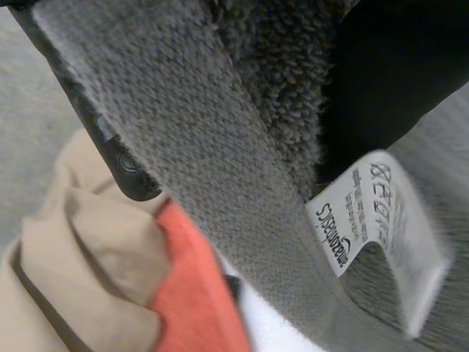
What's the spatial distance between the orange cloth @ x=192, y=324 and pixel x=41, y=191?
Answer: 46.8 cm
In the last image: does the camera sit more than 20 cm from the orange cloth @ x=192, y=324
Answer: Yes
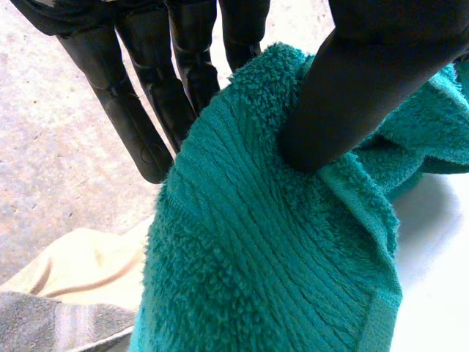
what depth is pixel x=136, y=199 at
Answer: 64.8 cm
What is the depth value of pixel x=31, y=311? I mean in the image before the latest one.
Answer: 24.8 cm
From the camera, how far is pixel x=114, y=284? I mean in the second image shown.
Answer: 37.0 cm
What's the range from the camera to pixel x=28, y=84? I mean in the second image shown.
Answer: 53.6 cm
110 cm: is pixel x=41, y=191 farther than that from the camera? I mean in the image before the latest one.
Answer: No
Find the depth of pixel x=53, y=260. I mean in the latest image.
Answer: 41.7 cm
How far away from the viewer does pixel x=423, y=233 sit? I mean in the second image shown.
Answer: 25.2 cm
